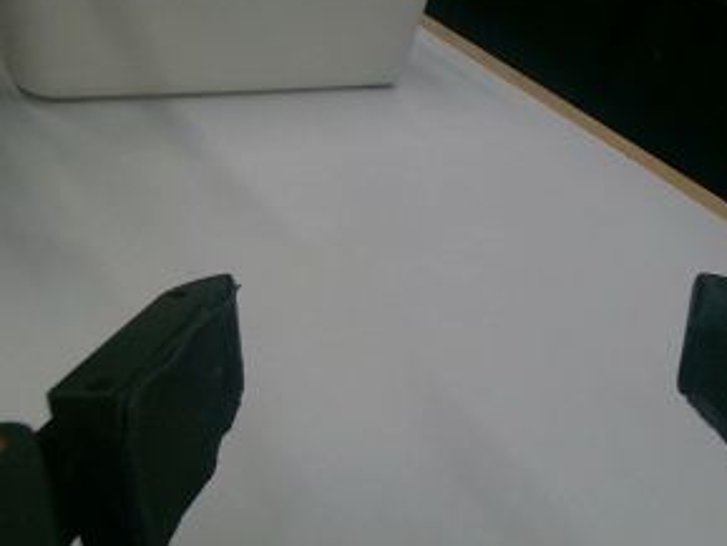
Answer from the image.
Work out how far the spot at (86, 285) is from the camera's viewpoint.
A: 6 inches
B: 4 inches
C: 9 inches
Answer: C: 9 inches
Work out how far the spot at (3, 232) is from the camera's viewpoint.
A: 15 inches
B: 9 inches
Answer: B: 9 inches
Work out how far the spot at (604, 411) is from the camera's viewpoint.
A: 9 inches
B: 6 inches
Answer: A: 9 inches
